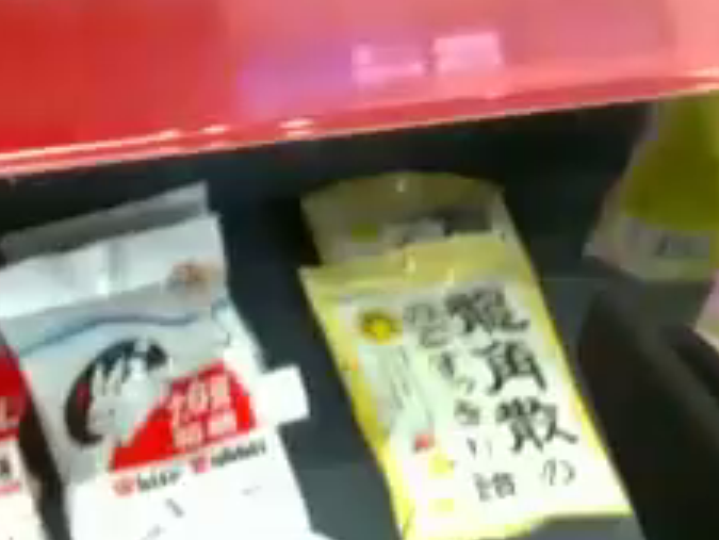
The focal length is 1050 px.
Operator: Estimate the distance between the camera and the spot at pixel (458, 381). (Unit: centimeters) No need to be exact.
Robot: Roughly 63 cm
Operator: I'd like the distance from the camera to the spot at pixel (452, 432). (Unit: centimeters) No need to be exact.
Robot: Roughly 61 cm
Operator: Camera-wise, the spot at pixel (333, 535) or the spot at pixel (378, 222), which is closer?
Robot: The spot at pixel (333, 535)
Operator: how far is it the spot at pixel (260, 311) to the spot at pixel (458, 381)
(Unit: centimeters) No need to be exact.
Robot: Roughly 13 cm
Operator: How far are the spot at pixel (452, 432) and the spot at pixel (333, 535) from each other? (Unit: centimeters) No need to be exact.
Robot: Roughly 9 cm
